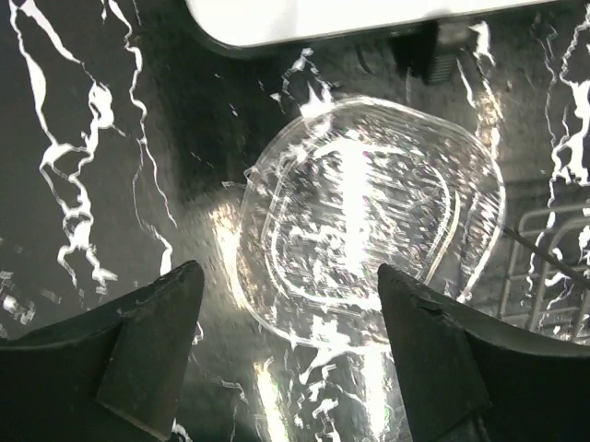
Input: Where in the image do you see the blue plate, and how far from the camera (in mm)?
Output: I don't see any blue plate in this image.
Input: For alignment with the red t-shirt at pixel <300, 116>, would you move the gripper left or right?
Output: I can't find the red t-shirt in this picture.
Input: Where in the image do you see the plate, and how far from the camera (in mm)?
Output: <369, 216>, 212 millimeters
